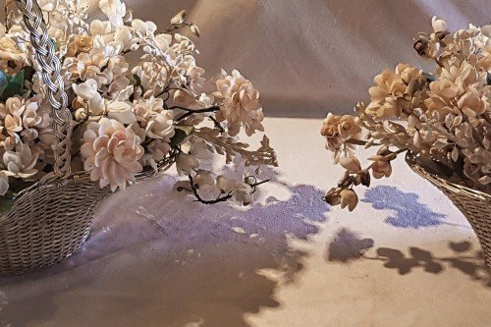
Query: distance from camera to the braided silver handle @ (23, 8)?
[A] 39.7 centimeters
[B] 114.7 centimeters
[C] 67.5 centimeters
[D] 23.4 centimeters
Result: [C] 67.5 centimeters
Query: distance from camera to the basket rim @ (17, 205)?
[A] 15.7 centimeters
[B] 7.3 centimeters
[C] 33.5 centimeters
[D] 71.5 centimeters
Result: [D] 71.5 centimeters
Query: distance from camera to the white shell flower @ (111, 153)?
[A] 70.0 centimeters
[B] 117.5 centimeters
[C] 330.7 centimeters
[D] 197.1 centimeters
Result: [A] 70.0 centimeters
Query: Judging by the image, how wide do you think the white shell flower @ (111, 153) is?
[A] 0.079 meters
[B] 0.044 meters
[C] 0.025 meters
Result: [B] 0.044 meters
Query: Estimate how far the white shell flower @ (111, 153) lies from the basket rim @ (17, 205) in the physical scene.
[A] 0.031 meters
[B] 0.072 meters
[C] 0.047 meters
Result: [B] 0.072 meters
